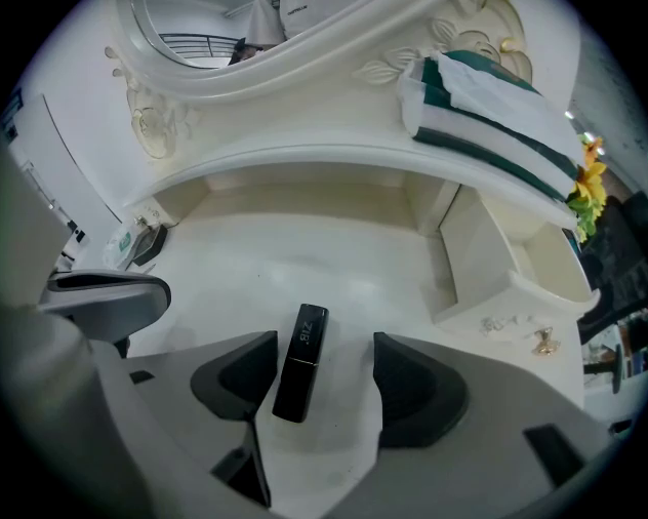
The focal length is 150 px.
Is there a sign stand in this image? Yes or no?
No
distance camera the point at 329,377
9.6 cm
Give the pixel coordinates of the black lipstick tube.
301,363
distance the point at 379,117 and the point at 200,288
28.1 cm
